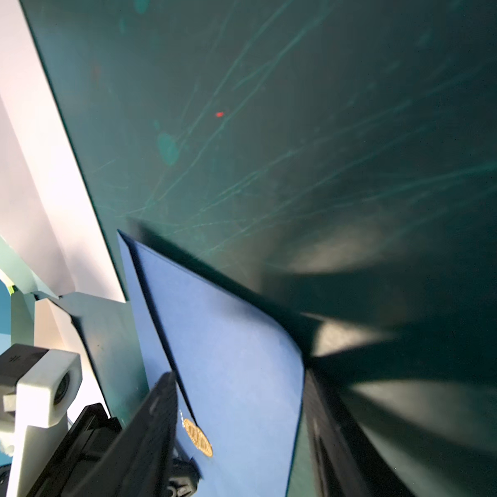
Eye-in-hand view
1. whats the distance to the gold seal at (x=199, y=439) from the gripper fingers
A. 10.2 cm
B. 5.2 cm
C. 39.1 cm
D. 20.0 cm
A.
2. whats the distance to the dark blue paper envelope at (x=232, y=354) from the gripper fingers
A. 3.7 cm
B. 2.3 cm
B.
